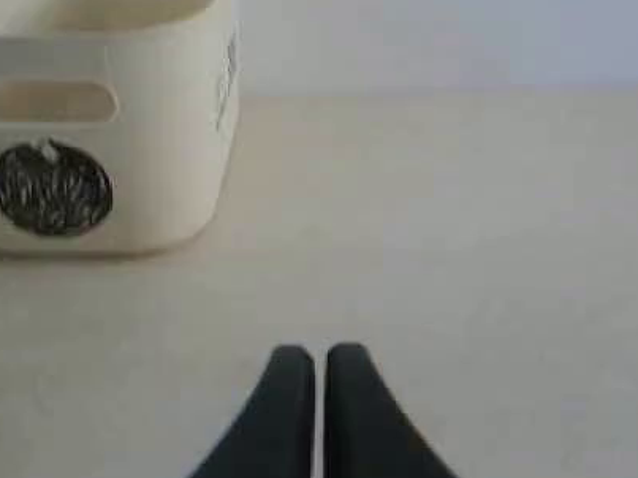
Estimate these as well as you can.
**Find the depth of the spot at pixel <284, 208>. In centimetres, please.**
approx. 53.2 cm

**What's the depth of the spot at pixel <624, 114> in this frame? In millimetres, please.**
approx. 651 mm

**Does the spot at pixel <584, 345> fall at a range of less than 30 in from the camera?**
yes

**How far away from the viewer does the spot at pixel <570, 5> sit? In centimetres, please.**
approx. 64.4 cm

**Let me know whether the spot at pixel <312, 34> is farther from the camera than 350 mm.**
yes

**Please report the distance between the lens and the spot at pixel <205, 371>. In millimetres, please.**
approx. 403 mm

